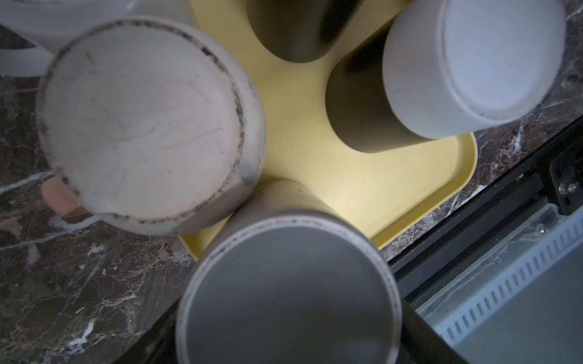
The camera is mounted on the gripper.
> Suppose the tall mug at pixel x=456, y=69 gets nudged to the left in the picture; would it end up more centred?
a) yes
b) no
a)
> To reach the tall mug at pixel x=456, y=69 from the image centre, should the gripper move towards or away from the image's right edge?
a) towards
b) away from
a)
